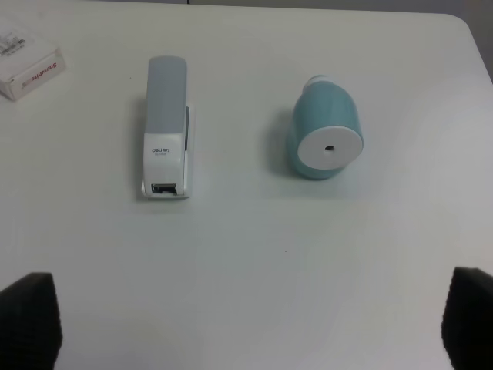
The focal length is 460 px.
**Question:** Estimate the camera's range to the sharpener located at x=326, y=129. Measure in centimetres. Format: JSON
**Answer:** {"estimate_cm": 40.0}

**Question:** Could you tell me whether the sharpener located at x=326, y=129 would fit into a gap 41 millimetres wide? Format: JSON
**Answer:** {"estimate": false}

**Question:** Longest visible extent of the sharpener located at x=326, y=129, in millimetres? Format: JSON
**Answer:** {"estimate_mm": 99}

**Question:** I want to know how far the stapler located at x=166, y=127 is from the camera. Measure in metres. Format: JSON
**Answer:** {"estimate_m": 0.431}

